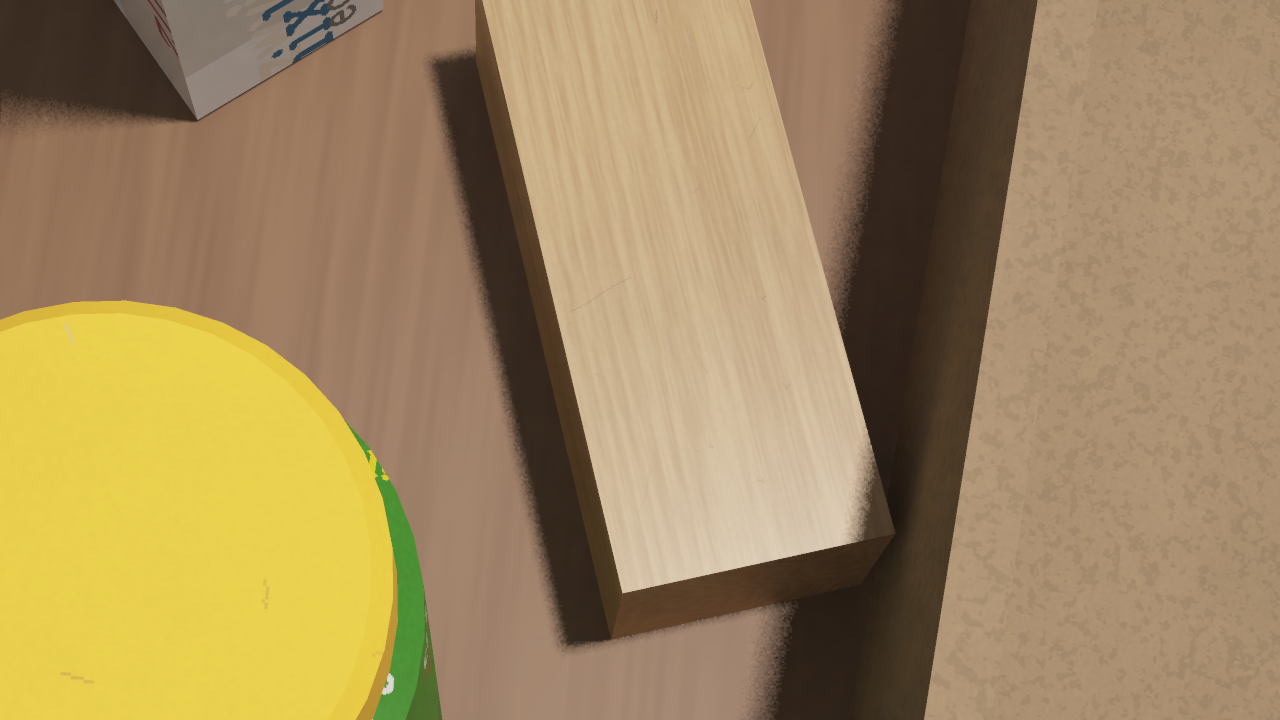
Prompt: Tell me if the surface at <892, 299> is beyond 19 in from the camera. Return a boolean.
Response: false

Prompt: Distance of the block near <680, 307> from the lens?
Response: 13.2 in

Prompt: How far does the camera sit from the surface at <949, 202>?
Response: 14.2 in

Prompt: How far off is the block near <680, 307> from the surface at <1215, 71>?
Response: 4.4 in

